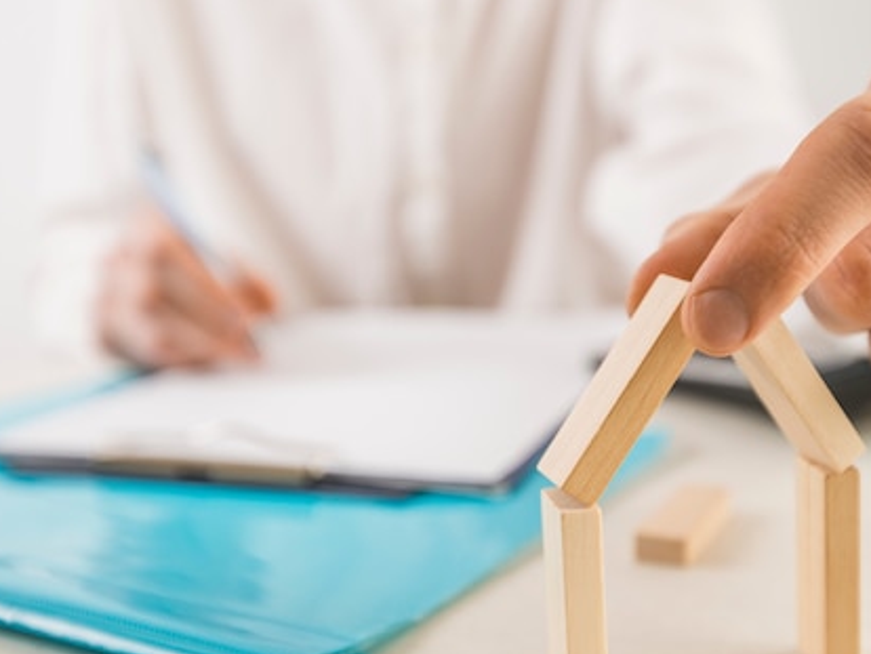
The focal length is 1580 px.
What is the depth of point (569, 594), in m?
0.48
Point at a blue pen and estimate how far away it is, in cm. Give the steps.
Pixel: (181, 221)
Edges: (142, 154), (257, 352)
Span in the image = sqrt((257 - 142)^2 + (352 - 154)^2) = 229 px
Actual span: about 12.3 cm
Depth = focal length * actual span / span in the image = 1580 * 12.3 / 229 = 84.9 cm
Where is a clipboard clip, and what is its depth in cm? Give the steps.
Pixel: (219, 451)
Edges: (102, 444), (333, 459)
Span in the image = sqrt((333 - 102)^2 + (459 - 444)^2) = 231 px
Actual span: about 9.8 cm
Depth = focal length * actual span / span in the image = 1580 * 9.8 / 231 = 67.0 cm
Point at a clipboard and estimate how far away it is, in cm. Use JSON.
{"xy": [337, 404], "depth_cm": 73.9}
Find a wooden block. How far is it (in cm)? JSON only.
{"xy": [575, 608], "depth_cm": 48.3}
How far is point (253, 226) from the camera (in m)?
1.15
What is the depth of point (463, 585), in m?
0.56
